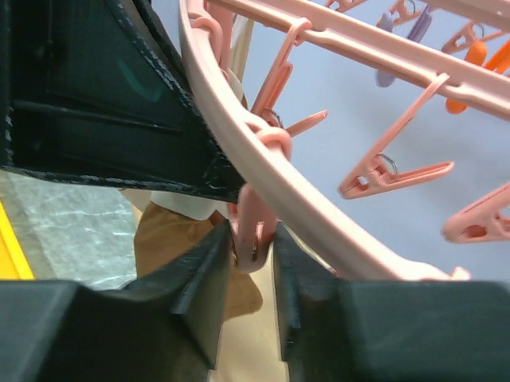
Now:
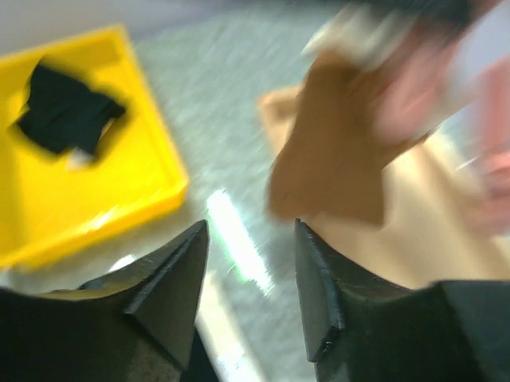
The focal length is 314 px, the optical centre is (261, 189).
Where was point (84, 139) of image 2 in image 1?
out of view
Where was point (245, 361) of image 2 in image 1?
out of view
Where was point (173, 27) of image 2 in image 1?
hidden
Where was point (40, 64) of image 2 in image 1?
out of view
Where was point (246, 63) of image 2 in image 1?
hidden
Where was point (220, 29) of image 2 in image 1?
hidden
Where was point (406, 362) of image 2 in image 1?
on the gripper
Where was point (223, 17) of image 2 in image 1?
hidden
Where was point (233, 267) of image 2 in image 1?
out of view
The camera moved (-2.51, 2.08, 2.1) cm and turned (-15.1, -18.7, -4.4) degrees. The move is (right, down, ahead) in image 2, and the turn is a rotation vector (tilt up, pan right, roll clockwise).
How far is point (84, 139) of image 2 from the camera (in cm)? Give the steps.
Match in image 1: out of view, so can't triangulate
Estimated depth ≈ 47.2 cm
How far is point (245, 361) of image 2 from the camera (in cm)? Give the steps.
Match in image 1: out of view, so can't triangulate
Estimated depth ≈ 35.9 cm
